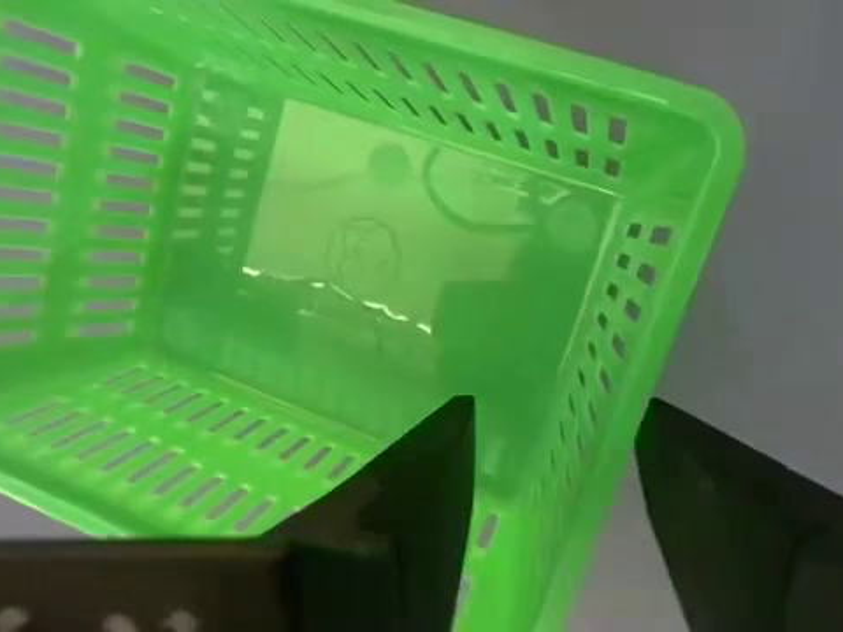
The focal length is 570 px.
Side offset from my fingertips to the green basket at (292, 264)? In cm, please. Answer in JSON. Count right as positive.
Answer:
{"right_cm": -7.7}
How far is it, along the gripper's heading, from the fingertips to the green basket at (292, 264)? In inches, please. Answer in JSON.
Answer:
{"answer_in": 3.0}
